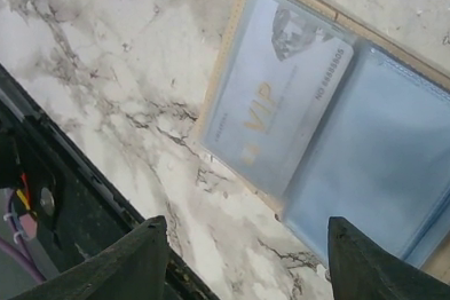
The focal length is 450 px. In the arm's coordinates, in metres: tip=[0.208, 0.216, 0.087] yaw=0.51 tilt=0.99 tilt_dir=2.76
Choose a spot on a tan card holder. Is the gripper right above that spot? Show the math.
Tan card holder: pixel (375, 141)
Spot straight below the gripper: (353, 193)
Gap right in the picture ~ 0.010 m
Gap up in the picture ~ 0.024 m
Picture right, in the arm's axes = (cos(yaw), sin(yaw)) = (cos(0.51), sin(0.51)) = (0.873, 0.488)
Picture up, in the arm's axes = (-sin(yaw), cos(yaw)) = (-0.488, 0.873)
Move = gap right * picture right + gap up * picture up = 0.010 * (0.873, 0.488) + 0.024 * (-0.488, 0.873) = (-0.003, 0.026) m
Goal = tip + move = (0.208, 0.216) + (-0.003, 0.026) = (0.205, 0.242) m
Distance to move = sqrt((-0.003)**2 + 0.026**2) = 0.026 m
Lined up (within 0.02 m)? 0.026 >= 0.02, so no
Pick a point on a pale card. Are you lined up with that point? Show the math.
Pale card: pixel (276, 102)
Spot straight below the gripper: (353, 193)
Gap right in the picture ~ -0.042 m
Gap up in the picture ~ 0.040 m
Picture right, in the arm's axes = (cos(yaw), sin(yaw)) = (cos(0.51), sin(0.51)) = (0.873, 0.488)
Picture up, in the arm's axes = (-sin(yaw), cos(yaw)) = (-0.488, 0.873)
Move = gap right * picture right + gap up * picture up = -0.042 * (0.873, 0.488) + 0.040 * (-0.488, 0.873) = (-0.056, 0.014) m
Goal = tip + move = (0.208, 0.216) + (-0.056, 0.014) = (0.152, 0.230) m
Distance to move = sqrt((-0.056)**2 + 0.014**2) = 0.058 m
Lined up (within 0.02 m)? 0.058 >= 0.02, so no
